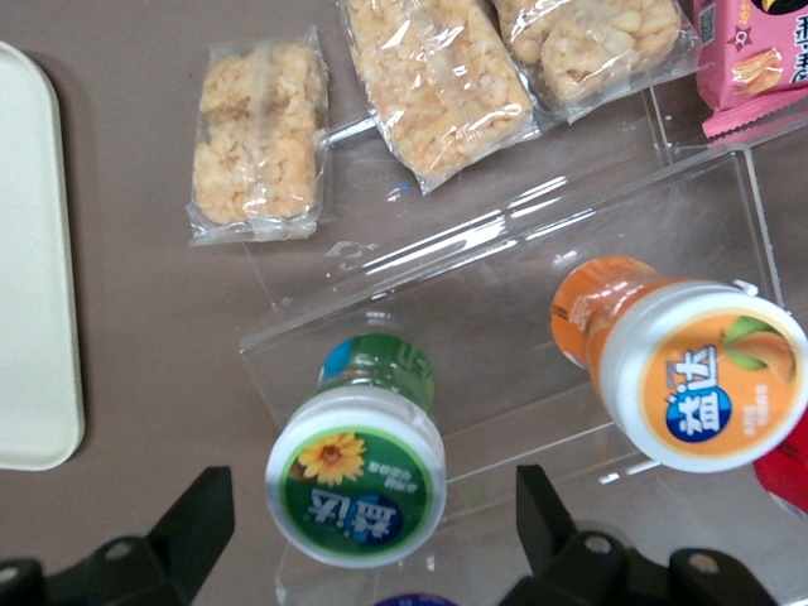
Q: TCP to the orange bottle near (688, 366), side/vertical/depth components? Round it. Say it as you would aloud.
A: right nine centimetres, then up four centimetres, then back two centimetres
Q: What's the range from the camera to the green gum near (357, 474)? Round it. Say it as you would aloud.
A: fourteen centimetres
